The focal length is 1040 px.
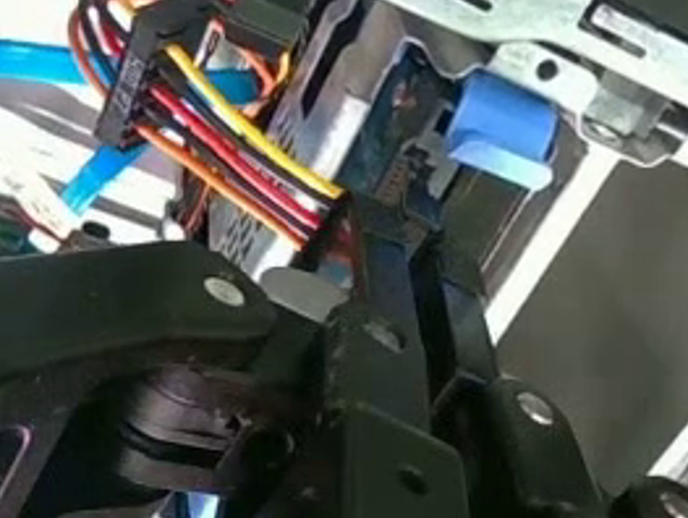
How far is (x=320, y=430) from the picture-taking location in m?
0.098

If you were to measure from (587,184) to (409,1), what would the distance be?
0.163 ft

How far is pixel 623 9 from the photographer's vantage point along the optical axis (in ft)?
0.461

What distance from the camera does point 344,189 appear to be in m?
0.165

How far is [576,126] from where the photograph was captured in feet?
0.542

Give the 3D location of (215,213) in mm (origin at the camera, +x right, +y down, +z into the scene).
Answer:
(-30, -10, 241)

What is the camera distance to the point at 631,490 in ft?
0.400

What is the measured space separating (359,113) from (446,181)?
1.8cm

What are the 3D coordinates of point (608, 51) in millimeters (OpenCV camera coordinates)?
(36, -29, 146)

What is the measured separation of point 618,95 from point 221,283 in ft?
0.258

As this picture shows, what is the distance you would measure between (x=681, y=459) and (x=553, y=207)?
2.12 inches

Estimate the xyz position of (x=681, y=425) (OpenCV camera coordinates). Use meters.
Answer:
(0.061, 0.030, 0.186)

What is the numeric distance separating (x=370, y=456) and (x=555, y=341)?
197 millimetres

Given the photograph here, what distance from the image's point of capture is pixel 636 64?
0.148 metres

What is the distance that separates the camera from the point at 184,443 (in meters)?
0.110

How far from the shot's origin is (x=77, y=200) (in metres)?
0.256

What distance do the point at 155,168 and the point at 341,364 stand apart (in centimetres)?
22.7

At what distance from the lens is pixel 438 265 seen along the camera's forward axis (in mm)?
150
